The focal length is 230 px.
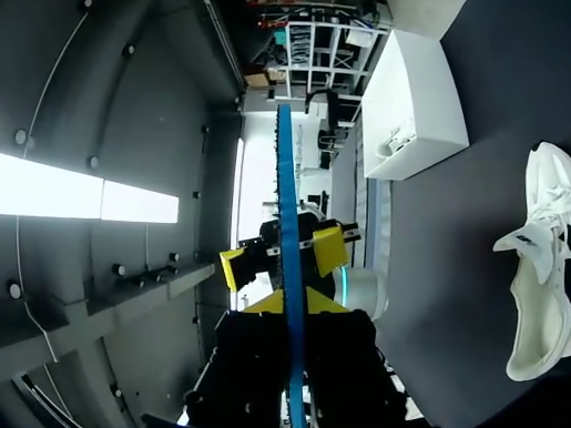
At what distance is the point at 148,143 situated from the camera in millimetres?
2961

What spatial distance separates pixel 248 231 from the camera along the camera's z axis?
16.410 ft

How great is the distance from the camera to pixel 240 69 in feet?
13.915

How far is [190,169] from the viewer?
4417mm

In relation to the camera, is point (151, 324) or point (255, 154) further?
point (255, 154)

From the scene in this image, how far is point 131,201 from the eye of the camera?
164.1cm

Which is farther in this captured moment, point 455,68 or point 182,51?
point 182,51

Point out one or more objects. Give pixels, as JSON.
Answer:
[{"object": "insole", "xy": [288, 185]}]

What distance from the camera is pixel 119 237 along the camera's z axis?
2.509 metres

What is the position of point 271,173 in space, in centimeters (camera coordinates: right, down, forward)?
(-30.9, -85.9, 490.1)

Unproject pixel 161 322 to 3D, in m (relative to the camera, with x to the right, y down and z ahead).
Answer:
(-2.197, 1.916, 3.365)

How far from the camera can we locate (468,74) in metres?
0.309

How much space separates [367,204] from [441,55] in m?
0.885

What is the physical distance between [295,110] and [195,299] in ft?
15.812

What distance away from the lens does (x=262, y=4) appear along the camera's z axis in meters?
2.212

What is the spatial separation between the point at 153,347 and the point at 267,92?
18.757 feet

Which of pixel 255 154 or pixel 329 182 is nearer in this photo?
pixel 329 182

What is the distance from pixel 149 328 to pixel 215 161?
369.6cm
